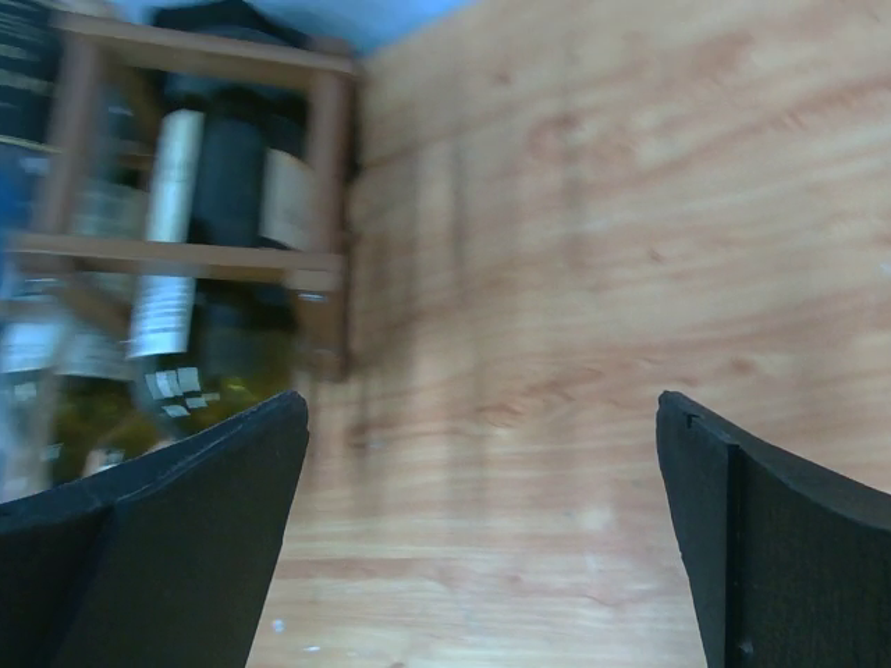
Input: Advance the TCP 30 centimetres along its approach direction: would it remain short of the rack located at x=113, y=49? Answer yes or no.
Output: no
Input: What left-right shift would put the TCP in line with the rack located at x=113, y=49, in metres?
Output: Maybe 0.171 metres to the left.
